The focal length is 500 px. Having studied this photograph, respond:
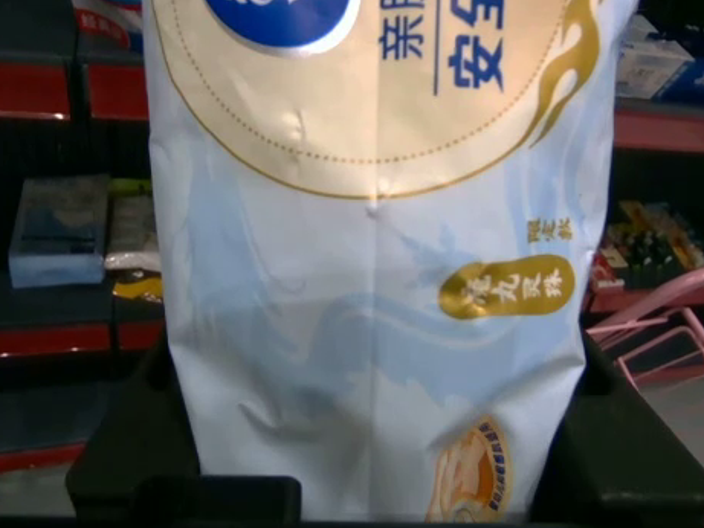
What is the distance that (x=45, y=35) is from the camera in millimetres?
364

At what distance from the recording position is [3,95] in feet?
1.152

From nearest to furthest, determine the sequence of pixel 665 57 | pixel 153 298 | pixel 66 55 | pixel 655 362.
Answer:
1. pixel 66 55
2. pixel 665 57
3. pixel 153 298
4. pixel 655 362

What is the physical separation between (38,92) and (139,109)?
0.238 feet

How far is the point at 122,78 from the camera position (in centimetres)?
37.1

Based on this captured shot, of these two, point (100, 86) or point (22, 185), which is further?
point (22, 185)

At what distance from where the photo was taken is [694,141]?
604 mm

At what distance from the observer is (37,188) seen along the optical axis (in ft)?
2.349

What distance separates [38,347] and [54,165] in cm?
28.6

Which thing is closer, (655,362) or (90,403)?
(90,403)

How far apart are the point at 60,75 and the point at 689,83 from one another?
0.648 metres

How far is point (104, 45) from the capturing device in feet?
1.213

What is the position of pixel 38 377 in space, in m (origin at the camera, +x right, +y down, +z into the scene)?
(-0.620, 0.226, 0.940)

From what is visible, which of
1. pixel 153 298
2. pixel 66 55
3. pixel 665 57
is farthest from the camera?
pixel 153 298

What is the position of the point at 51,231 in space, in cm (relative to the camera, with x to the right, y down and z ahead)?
(-43.1, -4.7, 68.0)

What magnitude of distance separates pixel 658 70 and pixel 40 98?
23.80 inches

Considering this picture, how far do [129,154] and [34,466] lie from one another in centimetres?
63.4

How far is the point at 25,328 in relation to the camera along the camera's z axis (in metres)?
0.643

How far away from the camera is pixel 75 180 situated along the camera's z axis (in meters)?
0.743

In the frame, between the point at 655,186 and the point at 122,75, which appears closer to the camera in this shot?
the point at 122,75

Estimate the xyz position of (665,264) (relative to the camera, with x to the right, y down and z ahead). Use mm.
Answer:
(625, 2, 1041)

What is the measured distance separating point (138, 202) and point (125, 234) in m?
0.068

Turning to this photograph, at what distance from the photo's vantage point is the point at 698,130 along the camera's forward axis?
0.599 metres
